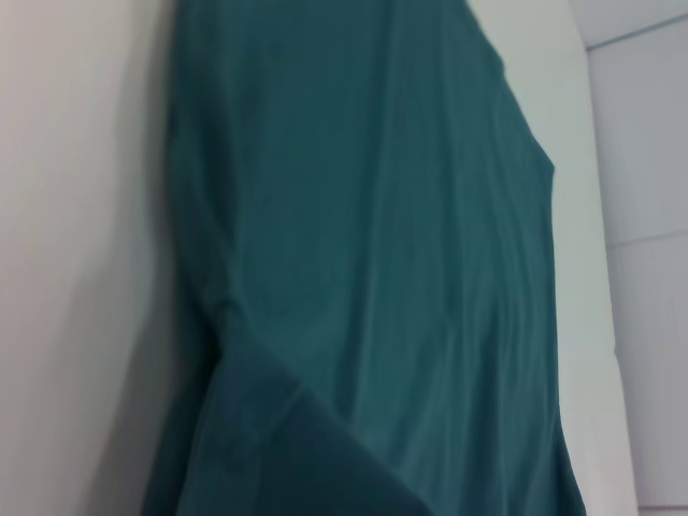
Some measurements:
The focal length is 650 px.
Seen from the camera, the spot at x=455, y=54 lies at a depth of 539mm.
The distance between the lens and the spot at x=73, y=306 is 199mm.
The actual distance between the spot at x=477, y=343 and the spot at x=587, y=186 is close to 570mm.
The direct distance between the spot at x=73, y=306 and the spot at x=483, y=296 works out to 347mm.
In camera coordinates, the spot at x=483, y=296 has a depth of 489mm.
